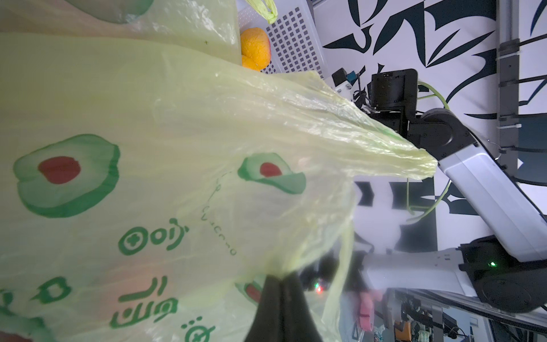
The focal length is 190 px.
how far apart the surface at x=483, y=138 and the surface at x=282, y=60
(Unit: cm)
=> 57.2
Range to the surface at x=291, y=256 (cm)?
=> 10.8
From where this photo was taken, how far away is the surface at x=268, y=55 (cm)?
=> 33.1
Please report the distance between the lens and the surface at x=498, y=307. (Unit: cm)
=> 30.6
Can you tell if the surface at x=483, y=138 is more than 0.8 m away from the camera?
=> no
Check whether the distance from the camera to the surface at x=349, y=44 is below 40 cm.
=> no
